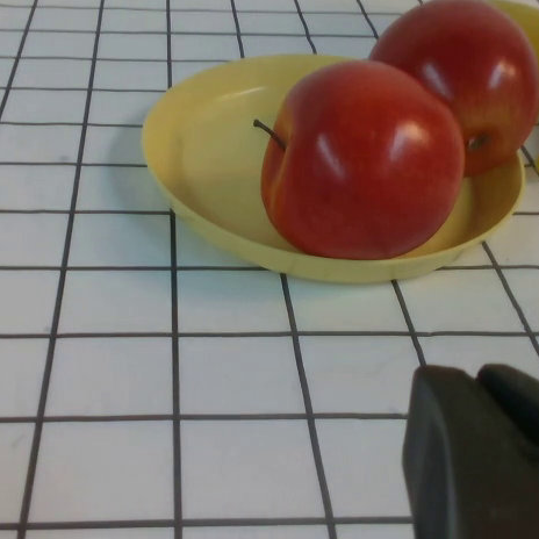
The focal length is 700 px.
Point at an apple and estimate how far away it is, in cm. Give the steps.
Position in the image: (471, 56)
Endpoints: (415, 7), (524, 139)
Span in the image = sqrt((524 - 415)^2 + (139 - 7)^2) = 171 px
Real span ≈ 7.8 cm
Distance from the camera = focal length * real span / span in the image = 700 * 7.8 / 171 = 31.9 cm
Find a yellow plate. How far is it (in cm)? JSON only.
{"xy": [205, 149], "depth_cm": 37.1}
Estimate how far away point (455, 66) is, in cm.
30.0
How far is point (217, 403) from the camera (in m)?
0.252
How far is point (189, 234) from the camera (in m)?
0.322
